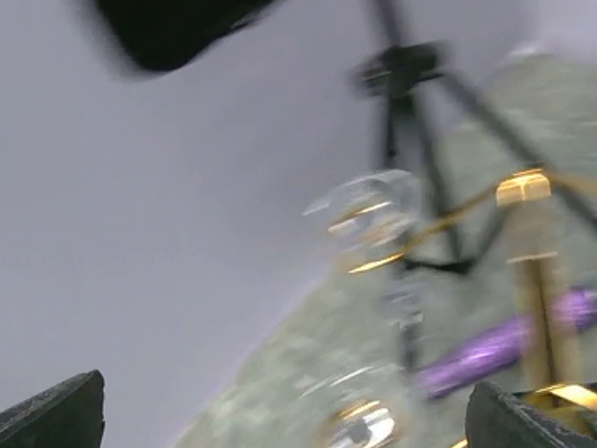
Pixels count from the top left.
The black tripod is located 16 in from the end effector's fingertips.
